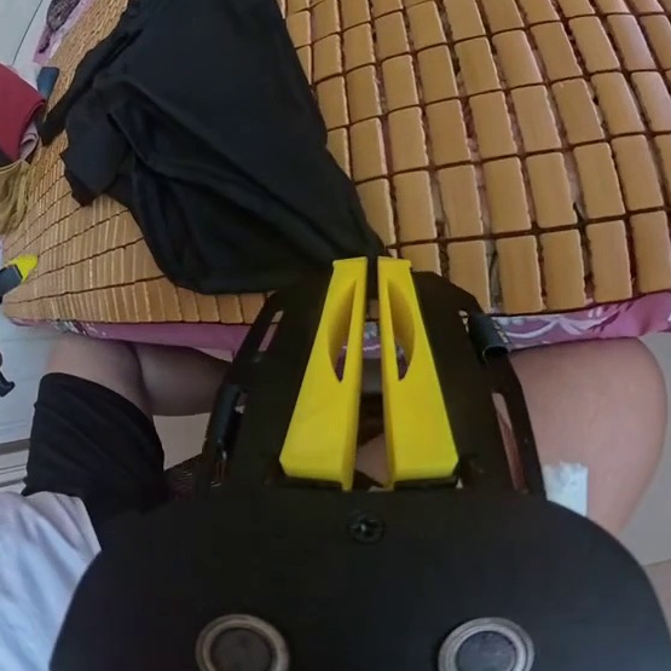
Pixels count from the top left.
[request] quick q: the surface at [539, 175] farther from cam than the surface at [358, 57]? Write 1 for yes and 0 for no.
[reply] 0
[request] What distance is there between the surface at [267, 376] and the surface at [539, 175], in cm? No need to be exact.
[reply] 16 cm
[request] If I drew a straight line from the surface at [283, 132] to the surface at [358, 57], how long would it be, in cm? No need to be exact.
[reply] 7 cm
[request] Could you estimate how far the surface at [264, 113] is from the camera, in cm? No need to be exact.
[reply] 20 cm
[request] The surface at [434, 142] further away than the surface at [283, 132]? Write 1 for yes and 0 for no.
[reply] 0
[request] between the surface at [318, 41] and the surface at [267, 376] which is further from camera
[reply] the surface at [318, 41]
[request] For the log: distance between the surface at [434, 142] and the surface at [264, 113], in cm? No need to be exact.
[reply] 13 cm
